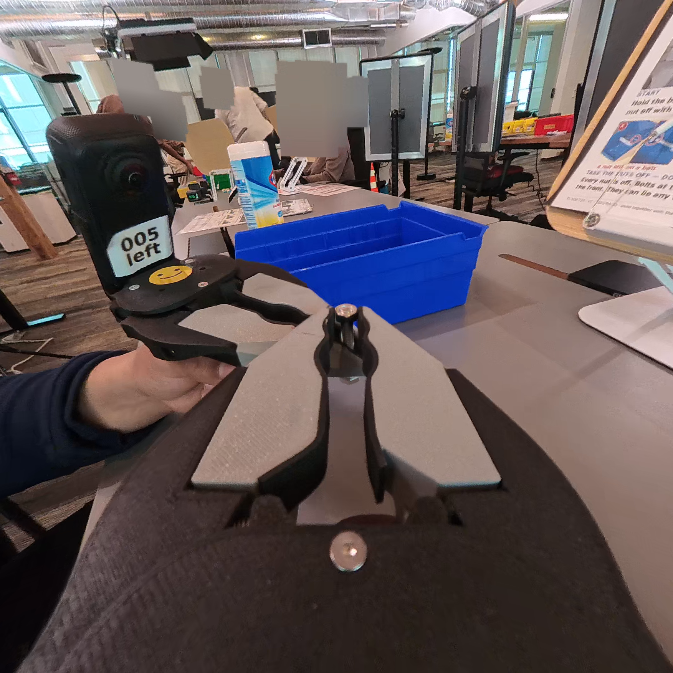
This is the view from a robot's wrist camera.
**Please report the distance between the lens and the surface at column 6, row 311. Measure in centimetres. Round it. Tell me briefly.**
Measured from the camera, the surface at column 6, row 311 is 233 cm away.

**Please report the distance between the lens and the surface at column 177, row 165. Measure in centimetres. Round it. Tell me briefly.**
Measured from the camera, the surface at column 177, row 165 is 286 cm away.

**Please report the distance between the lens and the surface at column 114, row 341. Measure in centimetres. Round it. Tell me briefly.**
Measured from the camera, the surface at column 114, row 341 is 211 cm away.

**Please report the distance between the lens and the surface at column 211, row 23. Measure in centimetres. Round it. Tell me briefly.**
Measured from the camera, the surface at column 211, row 23 is 508 cm away.

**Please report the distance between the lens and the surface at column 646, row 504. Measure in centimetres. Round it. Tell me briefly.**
Measured from the camera, the surface at column 646, row 504 is 18 cm away.

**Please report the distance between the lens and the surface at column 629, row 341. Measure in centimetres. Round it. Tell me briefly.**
Measured from the camera, the surface at column 629, row 341 is 30 cm away.

